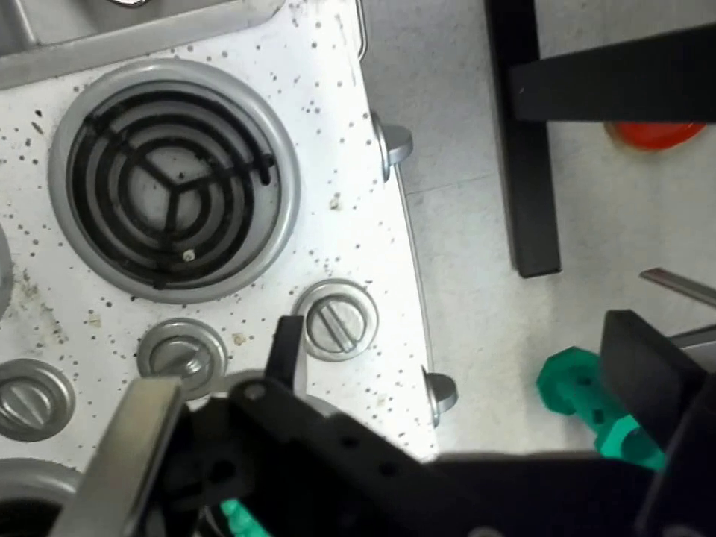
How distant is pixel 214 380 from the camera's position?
0.337 m

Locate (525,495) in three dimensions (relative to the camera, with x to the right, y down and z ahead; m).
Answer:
(0.026, 0.035, 0.083)

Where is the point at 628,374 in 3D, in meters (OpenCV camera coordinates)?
(0.073, 0.028, 0.147)

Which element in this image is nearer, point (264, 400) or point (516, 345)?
point (264, 400)

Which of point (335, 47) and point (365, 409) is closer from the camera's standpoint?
point (335, 47)

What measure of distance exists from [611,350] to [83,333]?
0.292 m

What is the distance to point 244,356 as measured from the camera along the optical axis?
0.340 meters

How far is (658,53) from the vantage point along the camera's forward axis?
468mm

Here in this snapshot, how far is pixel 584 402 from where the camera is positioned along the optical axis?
3.040ft

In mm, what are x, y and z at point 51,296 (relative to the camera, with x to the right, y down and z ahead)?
(-179, 16, 320)

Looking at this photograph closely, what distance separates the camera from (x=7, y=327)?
0.321 meters

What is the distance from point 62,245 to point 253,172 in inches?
4.68

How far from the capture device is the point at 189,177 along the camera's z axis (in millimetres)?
308

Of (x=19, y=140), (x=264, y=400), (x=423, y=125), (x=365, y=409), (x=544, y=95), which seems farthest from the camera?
(x=423, y=125)

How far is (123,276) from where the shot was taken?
1.032 ft

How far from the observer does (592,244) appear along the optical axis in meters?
0.961

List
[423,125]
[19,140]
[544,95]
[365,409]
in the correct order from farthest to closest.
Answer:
[423,125] → [544,95] → [365,409] → [19,140]

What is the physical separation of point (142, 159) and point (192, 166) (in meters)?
0.026

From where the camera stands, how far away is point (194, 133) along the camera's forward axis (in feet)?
0.980

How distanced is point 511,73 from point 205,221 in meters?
0.659

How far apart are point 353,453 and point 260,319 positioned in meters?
0.254

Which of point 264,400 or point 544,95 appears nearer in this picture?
point 264,400

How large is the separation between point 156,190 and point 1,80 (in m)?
0.093
